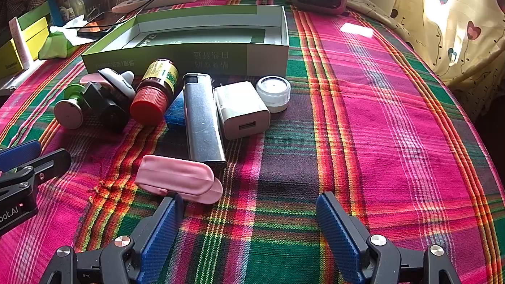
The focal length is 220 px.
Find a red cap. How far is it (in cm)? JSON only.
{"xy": [150, 104], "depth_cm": 15.0}
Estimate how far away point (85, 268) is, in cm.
5.5
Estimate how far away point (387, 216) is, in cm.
11.2
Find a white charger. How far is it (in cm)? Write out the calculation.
Location: (244, 115)
Edges: (218, 115), (264, 103)
Span in pixels = √((264 - 218)² + (115 - 103)²) = 48 px
Physical span ≈ 3.2 cm
Depth = focal length · physical span / span in pixels = 220 · 3.2 / 48 = 14.7 cm
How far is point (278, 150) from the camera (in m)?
0.150
